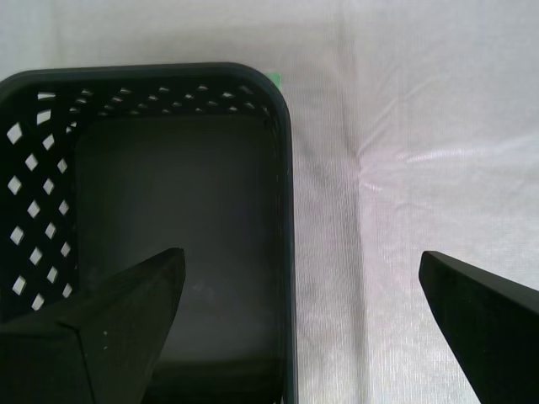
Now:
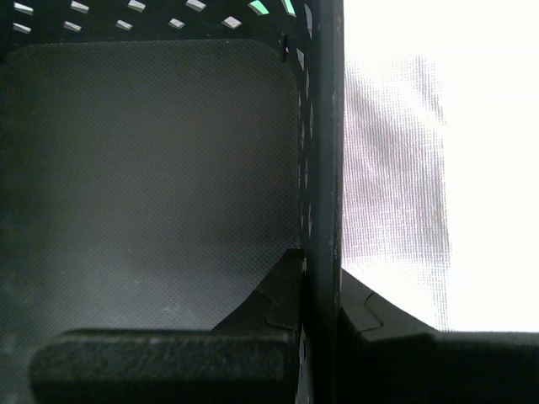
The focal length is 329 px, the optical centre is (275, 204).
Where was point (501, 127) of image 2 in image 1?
[397, 171]
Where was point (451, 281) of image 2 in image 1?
[365, 266]
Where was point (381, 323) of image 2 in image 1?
on the gripper
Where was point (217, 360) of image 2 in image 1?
on the gripper
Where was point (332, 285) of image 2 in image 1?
on the gripper
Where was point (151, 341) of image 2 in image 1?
on the gripper
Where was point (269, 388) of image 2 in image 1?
on the gripper
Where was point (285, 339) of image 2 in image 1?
on the gripper
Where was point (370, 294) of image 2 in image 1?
on the gripper
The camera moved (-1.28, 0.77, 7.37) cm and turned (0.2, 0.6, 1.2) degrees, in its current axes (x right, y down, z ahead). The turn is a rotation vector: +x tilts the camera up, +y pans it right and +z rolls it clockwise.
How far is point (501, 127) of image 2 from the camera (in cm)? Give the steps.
In image 1: (397, 171)
Lens distortion: small
Corrected for the turn = (397, 171) rotated by (-0.2, -0.6, -1.2) degrees = (392, 170)
Parallax in x = 392 - 501 = -109 px
Pixels from centre = 392 - 275 = 117 px
Depth = (focal length * move right - pixels from centre * move ahead) / parallax = (329 * (-1.28) - 117 * 7.37) / (-109) = (-421.12 - 862.29) / (-109) = -1283.41 / (-109) = 11.8 cm
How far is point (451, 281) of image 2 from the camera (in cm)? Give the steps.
In image 1: (365, 266)
Lens distortion: small
Corrected for the turn = (365, 266) rotated by (-0.2, -0.6, -1.2) degrees = (363, 265)
Parallax in x = 363 - 451 = -88 px
Pixels from centre = 363 - 275 = 88 px
Depth = (focal length * move right - pixels from centre * move ahead) / parallax = (329 * (-1.28) - 88 * 7.37) / (-88) = (-421.12 - 648.56) / (-88) = -1069.68 / (-88) = 12.2 cm
